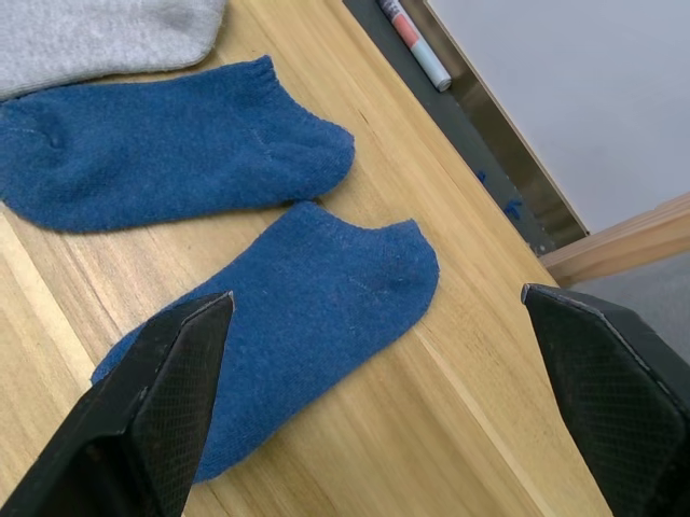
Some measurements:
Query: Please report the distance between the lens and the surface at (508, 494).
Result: 22.3 centimeters
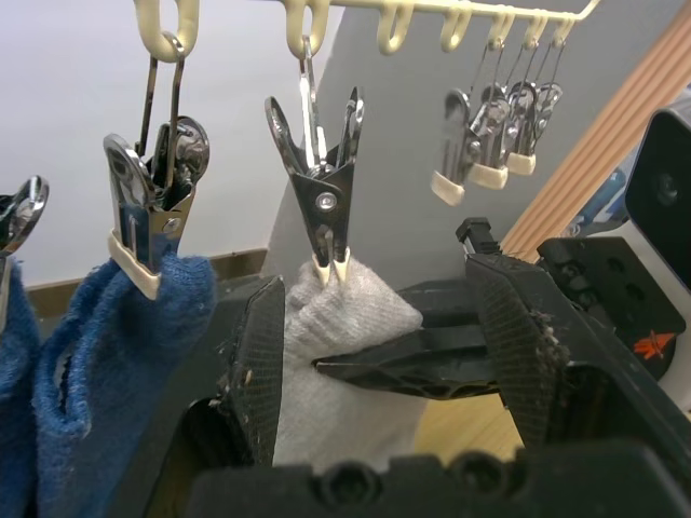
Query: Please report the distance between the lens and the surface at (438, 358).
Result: 12.2 centimeters
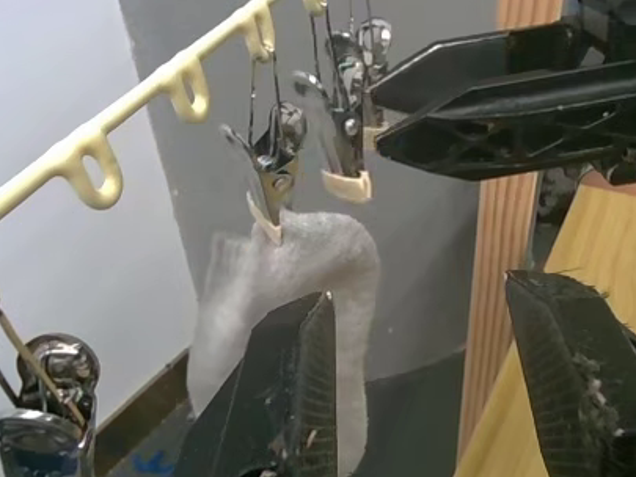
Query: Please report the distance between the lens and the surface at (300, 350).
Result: 8.2 centimeters
